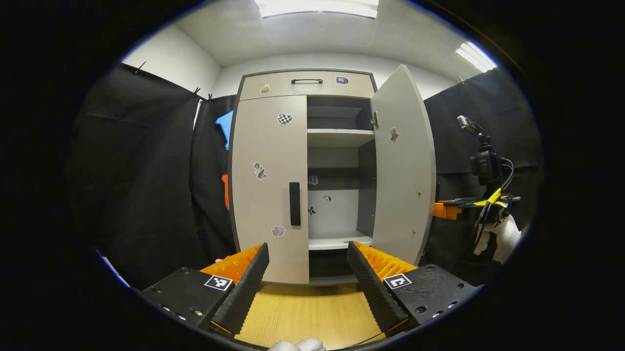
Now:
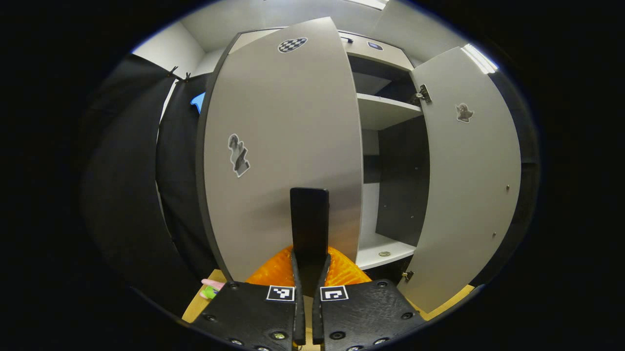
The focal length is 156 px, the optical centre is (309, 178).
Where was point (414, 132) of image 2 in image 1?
[372, 150]
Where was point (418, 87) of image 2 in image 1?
[372, 113]
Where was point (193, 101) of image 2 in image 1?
[218, 121]
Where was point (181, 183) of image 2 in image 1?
[211, 185]
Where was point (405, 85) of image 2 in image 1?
[368, 114]
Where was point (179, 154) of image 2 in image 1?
[209, 163]
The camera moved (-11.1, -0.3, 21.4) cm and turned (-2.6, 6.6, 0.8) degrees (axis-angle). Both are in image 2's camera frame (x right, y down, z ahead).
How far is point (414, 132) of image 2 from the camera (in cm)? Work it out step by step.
In image 1: (372, 150)
Lens distortion: too large to triangulate
Depth ≈ 32.2 cm
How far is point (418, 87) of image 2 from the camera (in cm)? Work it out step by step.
In image 1: (372, 113)
Lens distortion: too large to triangulate
Depth ≈ 24.8 cm
